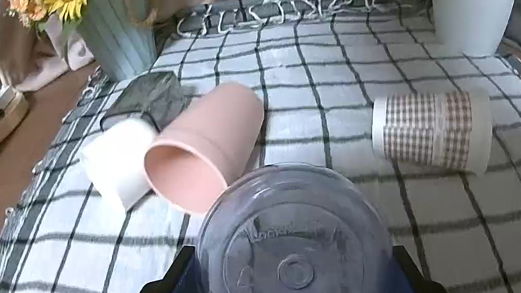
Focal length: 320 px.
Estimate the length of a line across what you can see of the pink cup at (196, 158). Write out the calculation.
Actual span ~ 11.6 cm
Opposite edges: (162, 195), (256, 95)
Span in pixels = sqrt((256 - 162)**2 + (195 - 95)**2) = 137 px
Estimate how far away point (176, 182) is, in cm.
24.2
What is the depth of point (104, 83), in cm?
45.1
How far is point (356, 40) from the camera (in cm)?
44.3
